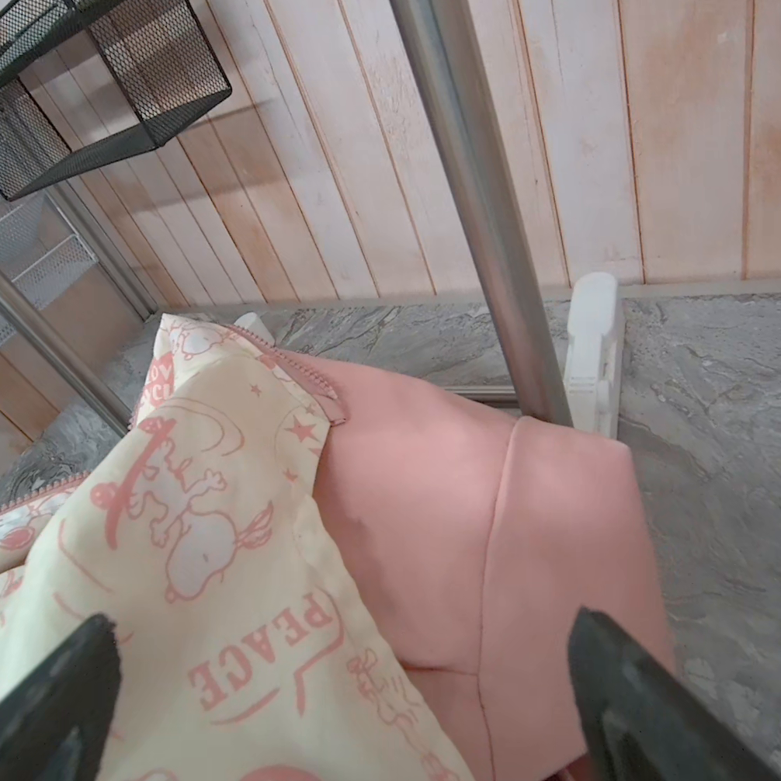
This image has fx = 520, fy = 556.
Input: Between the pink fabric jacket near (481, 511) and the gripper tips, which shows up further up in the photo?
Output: the pink fabric jacket near (481, 511)
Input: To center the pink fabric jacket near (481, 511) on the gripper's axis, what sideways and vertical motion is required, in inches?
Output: 1.8 in to the right, then 1.8 in down
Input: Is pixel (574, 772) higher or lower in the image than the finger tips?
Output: lower
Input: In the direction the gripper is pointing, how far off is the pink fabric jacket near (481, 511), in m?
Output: approximately 0.083 m
